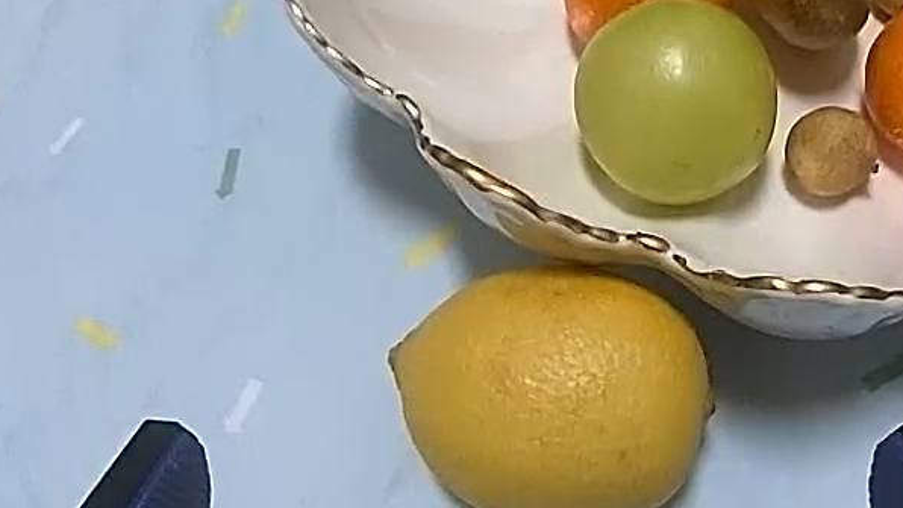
**Question:** To make space for a caption beside the lemon, away from the round brown fruit at pixel [832, 152], should the image be padded on the right or left edge? Format: JSON
**Answer:** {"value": "left"}

**Question:** If the robot exchanged the positions of the round brown fruit at pixel [832, 152] and the lemon, would the lemon appear on the right or left of the round brown fruit at pixel [832, 152]? Format: JSON
**Answer:** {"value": "right"}

**Question:** Compared with the lemon, is the round brown fruit at pixel [832, 152] the object that calls for a narrower grip from the robot hand? Format: JSON
**Answer:** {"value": "yes"}

**Question:** Which of the round brown fruit at pixel [832, 152] or the lemon could be photographed in full against the smaller backdrop? Format: JSON
**Answer:** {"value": "the round brown fruit"}

